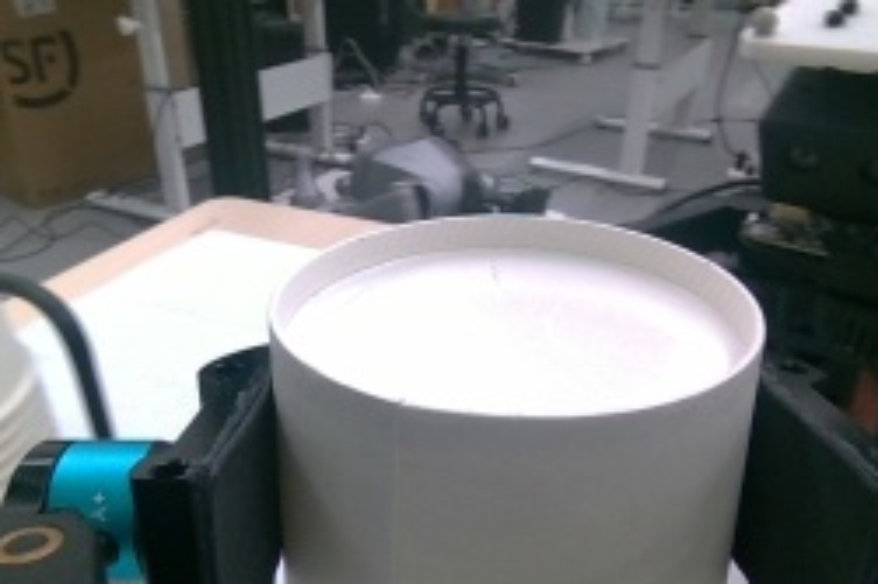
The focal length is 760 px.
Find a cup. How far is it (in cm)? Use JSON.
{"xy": [515, 536], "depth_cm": 7.0}
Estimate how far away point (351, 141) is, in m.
2.851
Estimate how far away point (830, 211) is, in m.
0.188
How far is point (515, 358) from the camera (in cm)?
7.9
